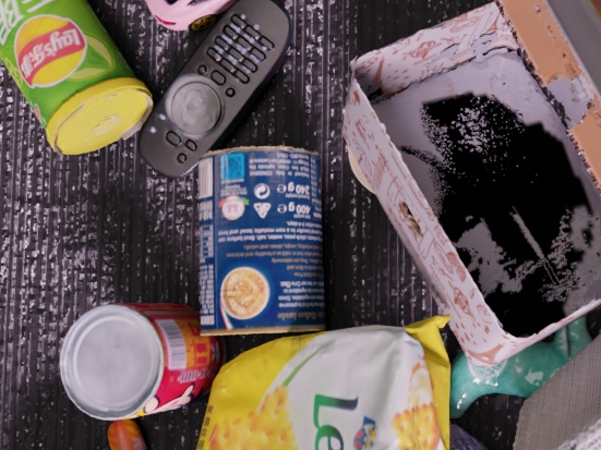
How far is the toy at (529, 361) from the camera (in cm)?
58.8
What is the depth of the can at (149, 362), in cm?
60.7
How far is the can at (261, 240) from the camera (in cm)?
60.9
